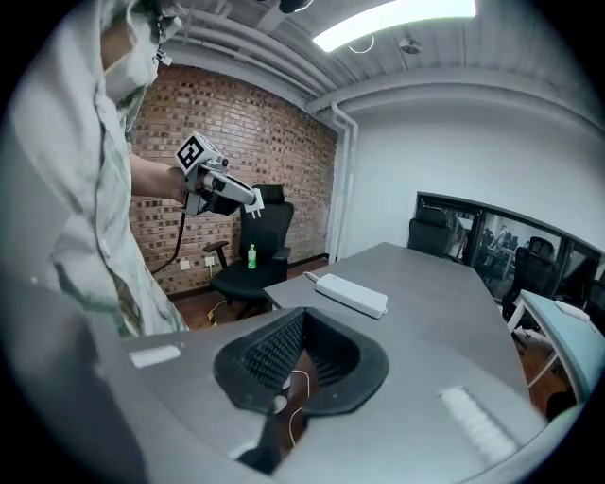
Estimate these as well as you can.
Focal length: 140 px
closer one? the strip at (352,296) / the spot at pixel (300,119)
strip at (352,296)
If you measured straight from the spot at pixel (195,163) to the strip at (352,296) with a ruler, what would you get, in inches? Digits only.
18.7
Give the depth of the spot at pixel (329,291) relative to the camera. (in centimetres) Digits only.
40.0
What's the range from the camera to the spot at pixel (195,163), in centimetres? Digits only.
20.0
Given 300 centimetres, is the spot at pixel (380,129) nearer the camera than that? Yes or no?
Yes
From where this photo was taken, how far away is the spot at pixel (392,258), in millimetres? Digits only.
782
